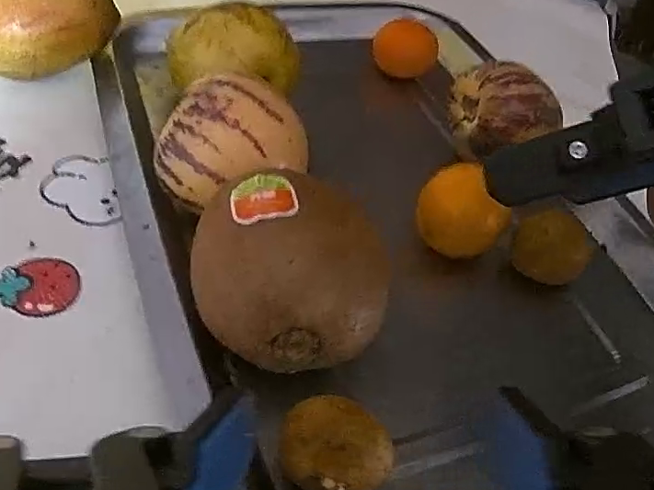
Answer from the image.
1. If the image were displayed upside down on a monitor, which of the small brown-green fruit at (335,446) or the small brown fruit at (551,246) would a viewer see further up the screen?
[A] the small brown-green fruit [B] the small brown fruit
[A] the small brown-green fruit
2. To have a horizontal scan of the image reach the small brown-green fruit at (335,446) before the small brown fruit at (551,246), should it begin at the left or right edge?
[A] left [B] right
[A] left
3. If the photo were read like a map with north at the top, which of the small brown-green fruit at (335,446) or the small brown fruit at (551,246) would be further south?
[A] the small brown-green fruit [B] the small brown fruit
[A] the small brown-green fruit
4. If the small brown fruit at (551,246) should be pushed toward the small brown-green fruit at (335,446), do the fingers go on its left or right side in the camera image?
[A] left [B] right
[B] right
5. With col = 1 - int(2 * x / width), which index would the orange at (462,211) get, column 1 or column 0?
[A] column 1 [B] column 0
[B] column 0
